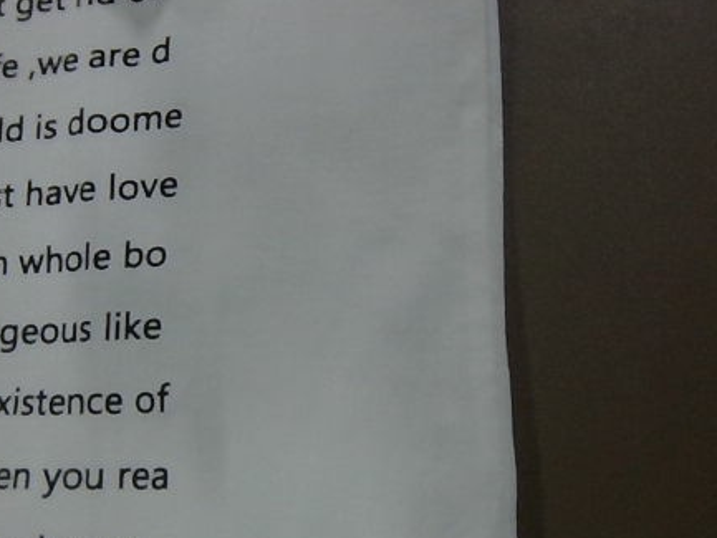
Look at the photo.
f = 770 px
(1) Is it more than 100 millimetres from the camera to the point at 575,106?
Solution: Yes
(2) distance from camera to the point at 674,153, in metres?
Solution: Roughly 0.218 metres
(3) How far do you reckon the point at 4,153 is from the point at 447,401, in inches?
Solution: Roughly 6.6 inches
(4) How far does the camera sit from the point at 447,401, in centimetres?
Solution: Roughly 21.8 centimetres
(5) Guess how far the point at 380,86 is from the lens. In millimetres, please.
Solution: Roughly 238 millimetres
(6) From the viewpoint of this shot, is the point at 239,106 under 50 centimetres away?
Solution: Yes
